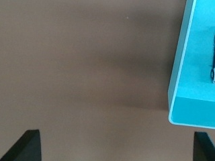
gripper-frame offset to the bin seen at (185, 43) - Right by 100 millimetres, up by 27 millimetres, forward by 299 millimetres
